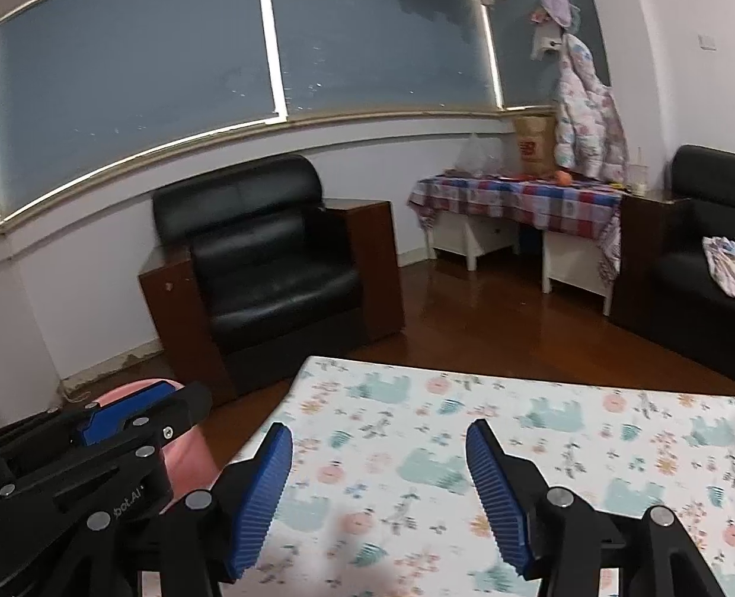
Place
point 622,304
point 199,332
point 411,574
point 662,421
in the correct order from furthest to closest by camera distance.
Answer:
point 622,304, point 199,332, point 662,421, point 411,574

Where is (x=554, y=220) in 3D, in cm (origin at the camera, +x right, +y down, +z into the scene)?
(80.6, -36.0, 141.7)

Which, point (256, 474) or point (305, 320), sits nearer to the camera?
point (256, 474)

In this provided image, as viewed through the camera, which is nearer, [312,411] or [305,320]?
[312,411]

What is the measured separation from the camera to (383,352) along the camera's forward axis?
1.38m

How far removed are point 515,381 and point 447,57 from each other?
2.39 metres

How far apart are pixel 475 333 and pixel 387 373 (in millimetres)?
1094

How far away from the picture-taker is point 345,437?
1.068 ft

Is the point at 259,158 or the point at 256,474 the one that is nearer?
the point at 256,474

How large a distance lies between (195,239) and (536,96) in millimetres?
2211

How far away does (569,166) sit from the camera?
4.876 ft

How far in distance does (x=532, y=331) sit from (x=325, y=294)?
824mm

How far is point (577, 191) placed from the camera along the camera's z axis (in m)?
1.28

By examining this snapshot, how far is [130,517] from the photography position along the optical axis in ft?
0.21

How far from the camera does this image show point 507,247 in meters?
2.23

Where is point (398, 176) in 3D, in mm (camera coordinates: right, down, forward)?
(177, -738, 2101)

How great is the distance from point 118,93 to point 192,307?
122.5cm

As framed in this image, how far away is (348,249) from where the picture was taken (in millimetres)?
1290

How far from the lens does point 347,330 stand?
4.415 feet

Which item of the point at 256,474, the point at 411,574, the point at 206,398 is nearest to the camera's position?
the point at 256,474

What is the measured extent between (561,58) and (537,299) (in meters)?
1.27

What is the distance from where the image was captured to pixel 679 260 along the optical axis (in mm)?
927

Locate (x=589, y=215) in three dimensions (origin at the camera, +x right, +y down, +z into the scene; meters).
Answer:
(0.886, -0.357, 1.252)
